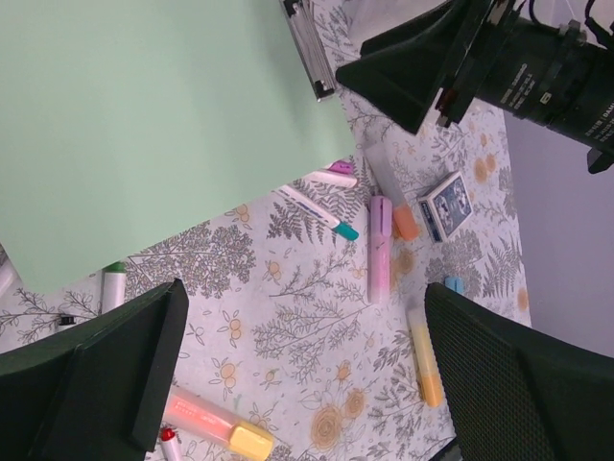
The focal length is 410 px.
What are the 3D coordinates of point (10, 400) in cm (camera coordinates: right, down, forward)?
(-4.5, 2.5, 6.1)

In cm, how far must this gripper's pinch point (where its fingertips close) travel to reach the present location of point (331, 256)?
26.8

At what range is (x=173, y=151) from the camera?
315 mm

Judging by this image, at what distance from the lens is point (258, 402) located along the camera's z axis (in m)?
0.35

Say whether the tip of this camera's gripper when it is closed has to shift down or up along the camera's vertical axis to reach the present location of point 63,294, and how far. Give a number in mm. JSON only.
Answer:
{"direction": "down", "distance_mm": 20}

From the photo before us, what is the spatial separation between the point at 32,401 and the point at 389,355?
17.09 inches

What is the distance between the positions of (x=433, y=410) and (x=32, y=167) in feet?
1.60

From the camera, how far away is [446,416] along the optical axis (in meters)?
0.52

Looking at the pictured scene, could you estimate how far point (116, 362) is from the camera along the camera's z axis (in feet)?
0.31

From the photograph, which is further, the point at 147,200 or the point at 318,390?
the point at 318,390

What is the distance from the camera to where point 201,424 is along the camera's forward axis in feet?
0.98

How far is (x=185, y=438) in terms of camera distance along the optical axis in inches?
11.94

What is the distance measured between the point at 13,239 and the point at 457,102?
29.5 centimetres

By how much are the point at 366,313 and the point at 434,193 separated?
178mm

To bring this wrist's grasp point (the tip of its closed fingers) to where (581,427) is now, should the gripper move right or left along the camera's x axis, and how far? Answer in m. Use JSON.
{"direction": "right", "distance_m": 0.044}

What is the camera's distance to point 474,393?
0.10 metres

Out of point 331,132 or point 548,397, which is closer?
point 548,397

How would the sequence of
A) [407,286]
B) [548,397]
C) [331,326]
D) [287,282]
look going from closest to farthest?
[548,397]
[287,282]
[331,326]
[407,286]

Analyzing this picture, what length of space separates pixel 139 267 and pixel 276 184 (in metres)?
0.14

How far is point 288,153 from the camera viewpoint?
38.2 centimetres

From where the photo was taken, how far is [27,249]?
0.24m

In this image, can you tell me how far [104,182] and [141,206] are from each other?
2.9 centimetres

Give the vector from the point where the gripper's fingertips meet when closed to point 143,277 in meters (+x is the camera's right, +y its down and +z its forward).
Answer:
(-0.116, 0.013, 0.145)

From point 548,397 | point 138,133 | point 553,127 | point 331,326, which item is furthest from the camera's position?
point 331,326

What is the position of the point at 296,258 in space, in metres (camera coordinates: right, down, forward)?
(-0.009, 0.026, 0.386)

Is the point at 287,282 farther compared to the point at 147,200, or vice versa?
the point at 287,282

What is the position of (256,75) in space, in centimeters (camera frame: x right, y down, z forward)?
(-4.5, -13.9, 37.2)
